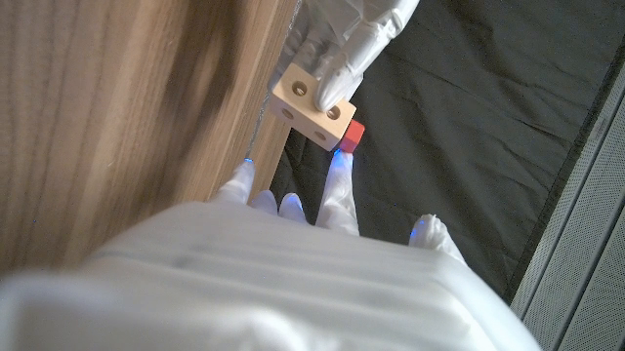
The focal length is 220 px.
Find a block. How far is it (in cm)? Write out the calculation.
Position in the image: (322, 126)
Endpoints: (276, 83), (344, 131)
Size in pixels = √((344 - 276)² + (131 - 83)²) = 83 px
Actual size ≈ 6.0 cm
Distance from the camera = focal length × actual size / size in pixels = 220 × 6.0 / 83 = 15.9 cm
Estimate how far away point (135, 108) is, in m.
0.17
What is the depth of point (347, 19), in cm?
16.9
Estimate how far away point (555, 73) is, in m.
0.63
